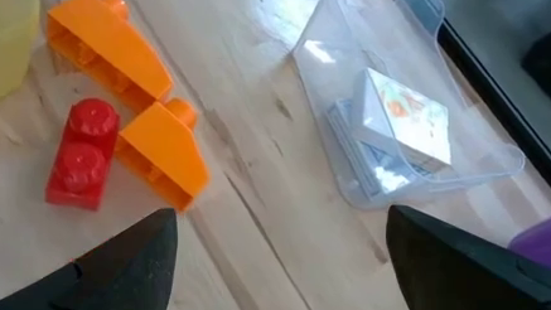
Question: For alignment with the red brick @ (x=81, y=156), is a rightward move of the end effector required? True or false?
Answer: False.

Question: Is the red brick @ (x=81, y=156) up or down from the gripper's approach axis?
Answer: Down.

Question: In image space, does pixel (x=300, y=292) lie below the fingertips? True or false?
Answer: True.

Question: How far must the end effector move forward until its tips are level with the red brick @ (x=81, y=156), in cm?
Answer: 12.2 centimeters.

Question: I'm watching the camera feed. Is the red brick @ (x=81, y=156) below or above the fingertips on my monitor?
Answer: Above.

